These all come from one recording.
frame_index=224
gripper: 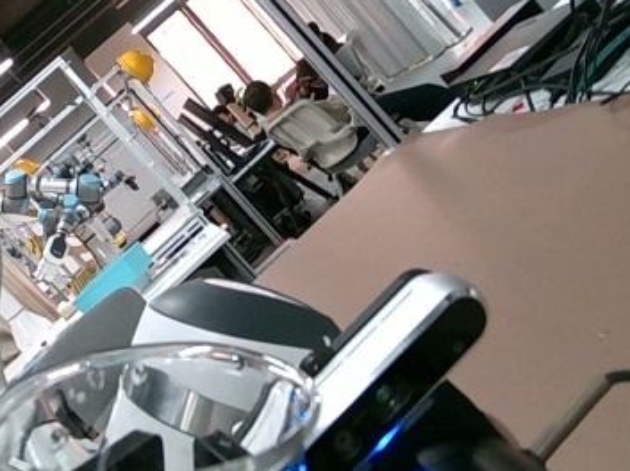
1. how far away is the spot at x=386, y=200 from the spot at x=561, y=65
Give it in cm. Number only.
34.3
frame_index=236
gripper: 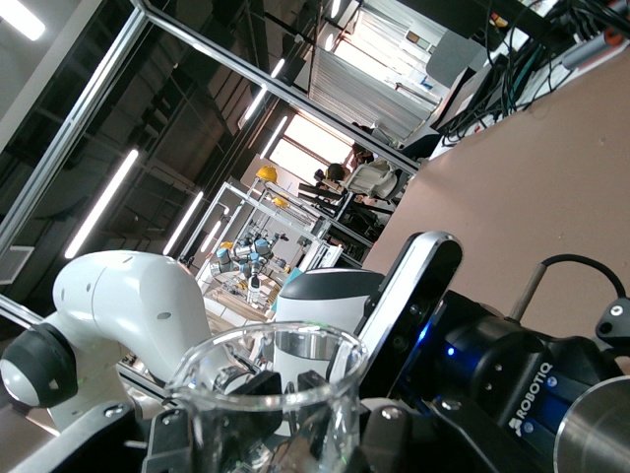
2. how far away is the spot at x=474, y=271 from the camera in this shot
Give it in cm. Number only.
60.1
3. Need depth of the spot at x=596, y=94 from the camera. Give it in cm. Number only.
55.2
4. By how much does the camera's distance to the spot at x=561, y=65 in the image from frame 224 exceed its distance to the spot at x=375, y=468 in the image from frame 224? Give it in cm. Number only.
83.2
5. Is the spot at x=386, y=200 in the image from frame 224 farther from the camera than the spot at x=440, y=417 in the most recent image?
yes
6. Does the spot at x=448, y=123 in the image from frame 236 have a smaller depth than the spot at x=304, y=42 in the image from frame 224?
yes
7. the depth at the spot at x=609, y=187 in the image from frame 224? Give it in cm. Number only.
68.1
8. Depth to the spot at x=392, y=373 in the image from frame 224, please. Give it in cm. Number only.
18.0
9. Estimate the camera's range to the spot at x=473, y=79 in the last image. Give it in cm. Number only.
116.3
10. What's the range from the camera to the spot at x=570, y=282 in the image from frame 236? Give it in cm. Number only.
39.5
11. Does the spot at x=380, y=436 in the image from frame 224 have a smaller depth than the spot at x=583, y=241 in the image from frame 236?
yes
